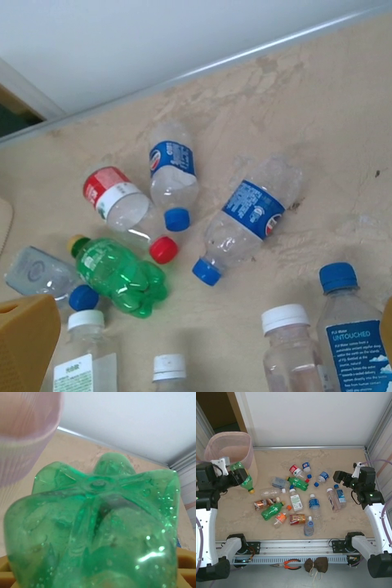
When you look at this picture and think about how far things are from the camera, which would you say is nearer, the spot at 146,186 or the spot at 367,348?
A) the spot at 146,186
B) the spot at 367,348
B
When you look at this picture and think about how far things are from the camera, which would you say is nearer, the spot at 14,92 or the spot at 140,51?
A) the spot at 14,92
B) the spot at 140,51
B
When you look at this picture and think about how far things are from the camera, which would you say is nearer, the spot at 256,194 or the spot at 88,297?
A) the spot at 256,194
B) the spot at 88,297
A
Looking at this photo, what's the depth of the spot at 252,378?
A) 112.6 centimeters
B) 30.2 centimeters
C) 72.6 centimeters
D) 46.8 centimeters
B
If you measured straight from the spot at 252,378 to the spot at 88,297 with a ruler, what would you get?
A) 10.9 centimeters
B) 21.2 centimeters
B
